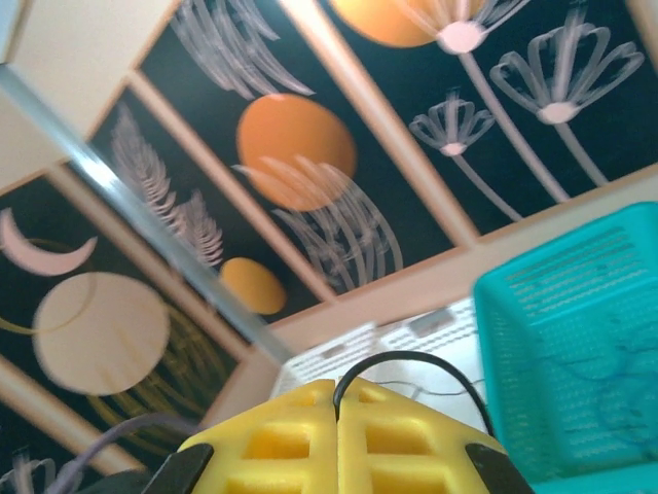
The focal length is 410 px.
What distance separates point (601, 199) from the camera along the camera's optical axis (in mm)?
606

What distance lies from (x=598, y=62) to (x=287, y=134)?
0.469m

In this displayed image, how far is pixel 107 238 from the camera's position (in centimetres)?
89.5

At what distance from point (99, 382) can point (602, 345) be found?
853 mm

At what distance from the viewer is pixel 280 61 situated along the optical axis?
2.134 ft

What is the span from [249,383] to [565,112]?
2.866 ft

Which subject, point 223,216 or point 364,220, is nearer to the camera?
point 364,220

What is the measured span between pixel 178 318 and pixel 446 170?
678mm

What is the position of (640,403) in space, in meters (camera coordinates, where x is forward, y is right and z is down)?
(0.443, 0.343, 0.168)

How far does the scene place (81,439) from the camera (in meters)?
0.726

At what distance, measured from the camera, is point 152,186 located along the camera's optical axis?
0.917 m

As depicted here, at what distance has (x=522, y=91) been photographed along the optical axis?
560 millimetres

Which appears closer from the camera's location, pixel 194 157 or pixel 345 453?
pixel 345 453

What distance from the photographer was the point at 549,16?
0.501 meters

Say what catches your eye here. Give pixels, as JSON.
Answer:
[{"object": "black wire", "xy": [411, 354]}]

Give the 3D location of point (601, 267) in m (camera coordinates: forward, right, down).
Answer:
(0.568, 0.386, 0.022)

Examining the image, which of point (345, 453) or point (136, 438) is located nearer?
point (345, 453)

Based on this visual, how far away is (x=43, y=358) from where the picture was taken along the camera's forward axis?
28.77 inches
